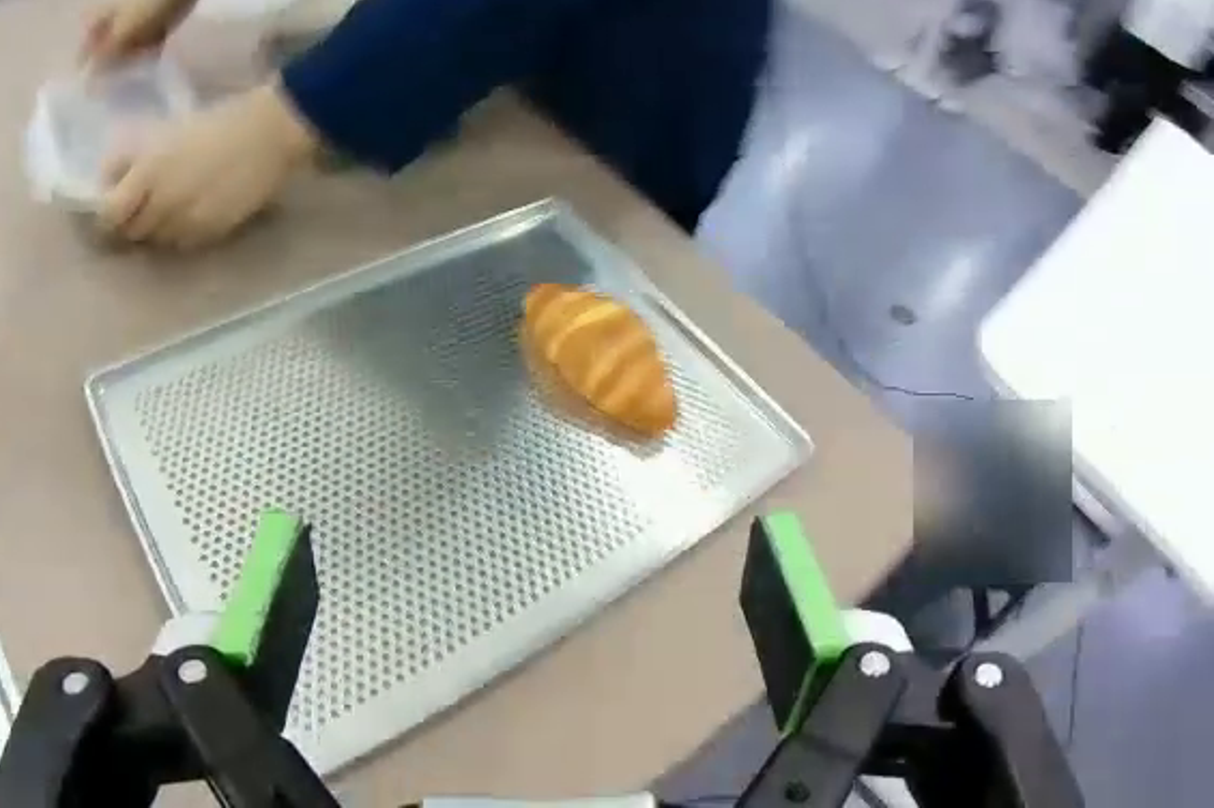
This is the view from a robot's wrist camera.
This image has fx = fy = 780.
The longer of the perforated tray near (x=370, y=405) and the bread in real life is the perforated tray.
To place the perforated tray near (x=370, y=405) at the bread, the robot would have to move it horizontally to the right in the image.
